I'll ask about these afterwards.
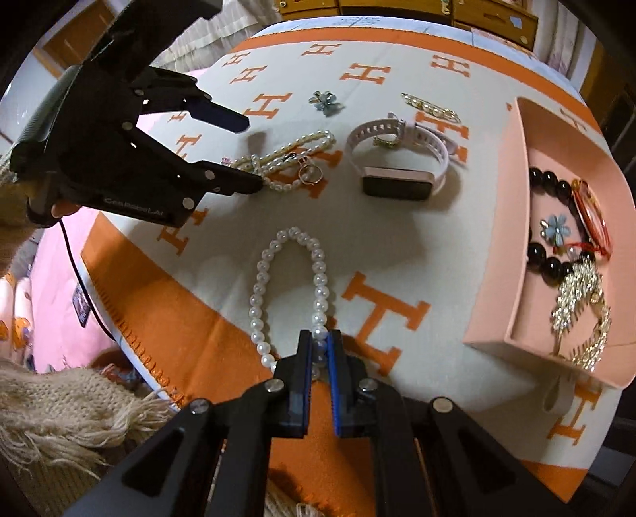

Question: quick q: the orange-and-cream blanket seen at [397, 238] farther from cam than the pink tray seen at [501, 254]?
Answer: yes

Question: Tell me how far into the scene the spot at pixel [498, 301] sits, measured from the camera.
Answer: 8.3 cm

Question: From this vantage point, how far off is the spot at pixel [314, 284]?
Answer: 13.8 cm

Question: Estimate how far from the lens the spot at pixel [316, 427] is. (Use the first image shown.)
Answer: 11.7 cm

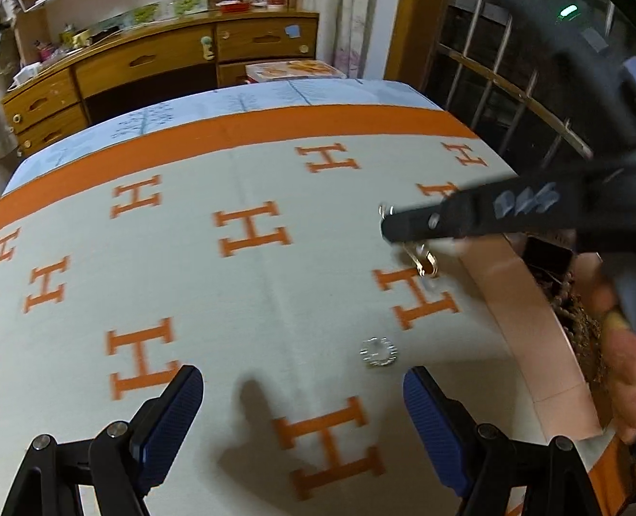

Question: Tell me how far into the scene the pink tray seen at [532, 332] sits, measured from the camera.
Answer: 14.5 cm

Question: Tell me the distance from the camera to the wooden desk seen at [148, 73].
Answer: 72.2 cm

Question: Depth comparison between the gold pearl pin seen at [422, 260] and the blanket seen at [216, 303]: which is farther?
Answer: the gold pearl pin

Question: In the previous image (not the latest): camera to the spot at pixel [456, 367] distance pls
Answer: 10.9 cm

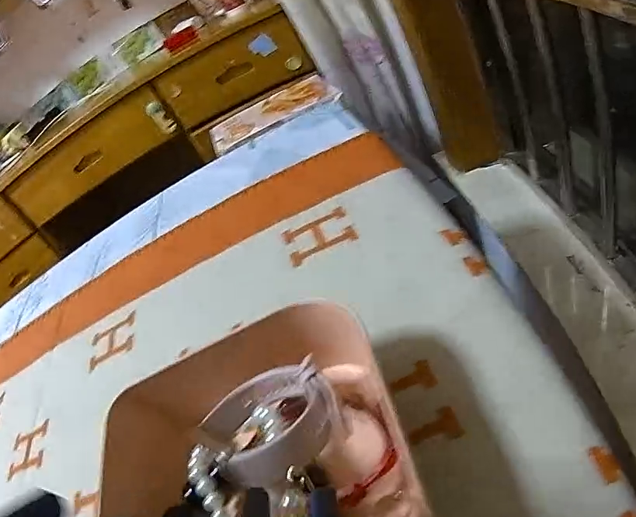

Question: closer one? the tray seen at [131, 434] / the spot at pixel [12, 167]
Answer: the tray seen at [131, 434]

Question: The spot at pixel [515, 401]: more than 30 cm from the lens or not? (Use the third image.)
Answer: no

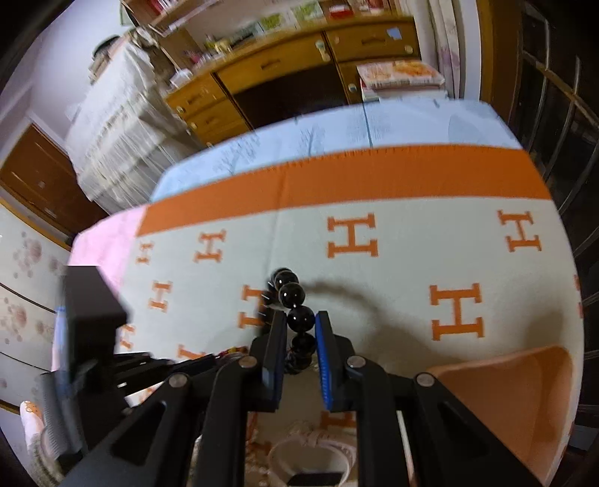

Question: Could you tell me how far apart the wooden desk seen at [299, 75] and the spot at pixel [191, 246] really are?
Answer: 89.3 cm

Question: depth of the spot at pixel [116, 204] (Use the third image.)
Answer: 124.1 cm

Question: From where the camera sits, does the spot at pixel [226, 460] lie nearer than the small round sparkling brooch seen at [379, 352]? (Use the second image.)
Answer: yes

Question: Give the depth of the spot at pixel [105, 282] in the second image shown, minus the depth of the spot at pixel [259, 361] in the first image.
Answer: 2.8 cm

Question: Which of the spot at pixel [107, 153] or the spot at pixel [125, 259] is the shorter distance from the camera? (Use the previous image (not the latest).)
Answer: the spot at pixel [125, 259]

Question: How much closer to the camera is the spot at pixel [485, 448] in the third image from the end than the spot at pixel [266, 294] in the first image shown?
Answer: 8.5 cm

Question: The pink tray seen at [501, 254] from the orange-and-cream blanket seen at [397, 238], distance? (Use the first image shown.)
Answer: 6.1 cm

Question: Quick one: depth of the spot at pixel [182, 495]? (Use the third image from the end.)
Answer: 9.7 cm

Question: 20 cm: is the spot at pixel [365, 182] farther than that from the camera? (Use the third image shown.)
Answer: yes

